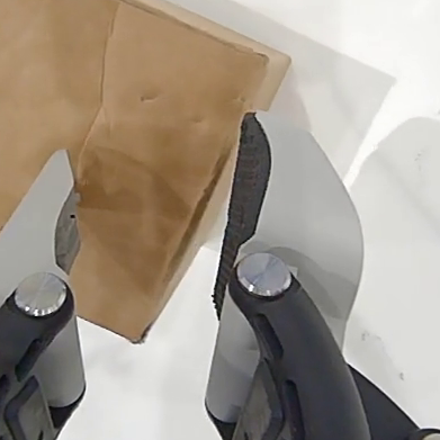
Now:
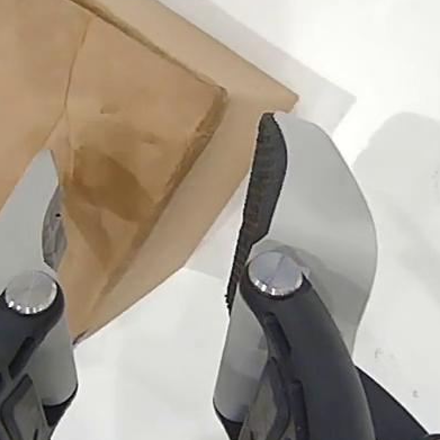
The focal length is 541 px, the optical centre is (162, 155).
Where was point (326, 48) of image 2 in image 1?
[363, 44]
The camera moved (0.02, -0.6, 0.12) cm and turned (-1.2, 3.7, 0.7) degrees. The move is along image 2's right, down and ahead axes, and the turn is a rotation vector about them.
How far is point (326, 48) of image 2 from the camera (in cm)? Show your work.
Match in image 1: (363, 44)
Lens distortion: too large to triangulate
Estimated depth ≈ 18.1 cm
